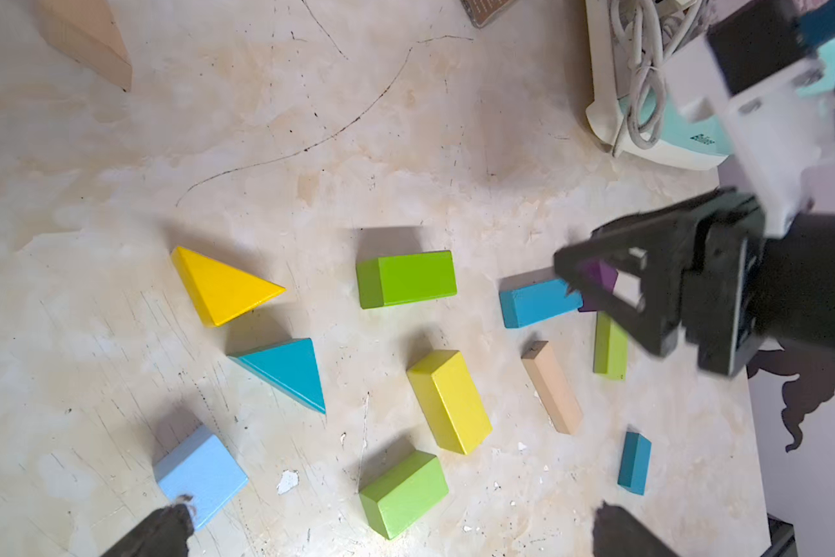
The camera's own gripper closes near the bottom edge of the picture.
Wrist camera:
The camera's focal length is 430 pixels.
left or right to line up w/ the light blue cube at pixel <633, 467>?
right
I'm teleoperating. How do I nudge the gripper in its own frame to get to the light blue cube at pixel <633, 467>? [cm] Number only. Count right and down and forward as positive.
24.4, 24.4, 23.7
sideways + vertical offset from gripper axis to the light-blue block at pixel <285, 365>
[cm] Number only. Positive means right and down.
-5.0, 4.7
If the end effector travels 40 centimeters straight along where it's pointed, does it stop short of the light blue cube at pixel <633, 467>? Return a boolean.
false
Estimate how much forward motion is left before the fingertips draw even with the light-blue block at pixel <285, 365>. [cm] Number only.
12.4
